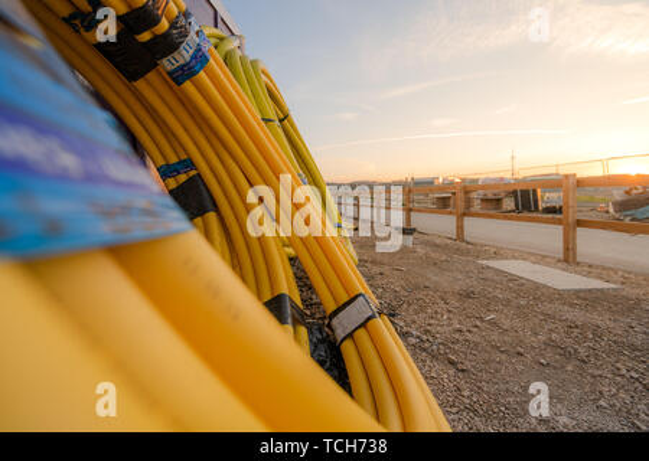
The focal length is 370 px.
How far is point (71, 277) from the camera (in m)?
0.861
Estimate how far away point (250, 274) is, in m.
2.019
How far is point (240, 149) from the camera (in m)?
1.885
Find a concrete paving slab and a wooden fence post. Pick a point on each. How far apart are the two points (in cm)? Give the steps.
Concrete paving slab: at (548, 275), depth ≈ 397.4 cm
Wooden fence post: at (570, 218), depth ≈ 479.6 cm
Gap in the image plane ≈ 101.9 cm
Depth gap = 479.6 − 397.4 = 82.2 cm
Total distance = √(gap in the image plane² + depth gap²) = √(101.9² + 82.2²) = 130.9 cm
